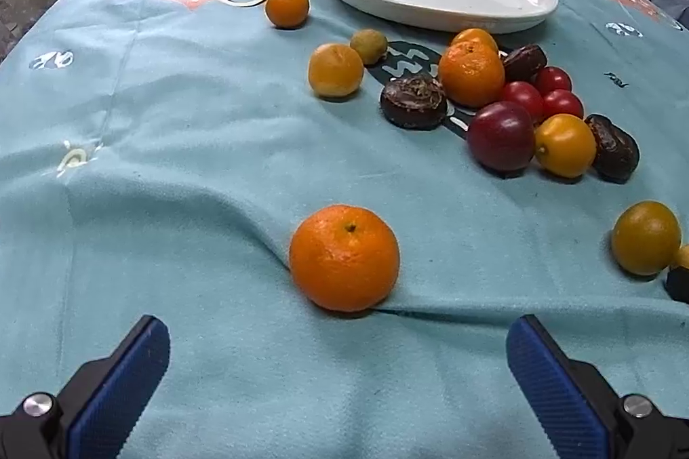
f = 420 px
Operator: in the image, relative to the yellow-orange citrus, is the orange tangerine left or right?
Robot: Left
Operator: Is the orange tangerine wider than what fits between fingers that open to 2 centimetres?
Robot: Yes
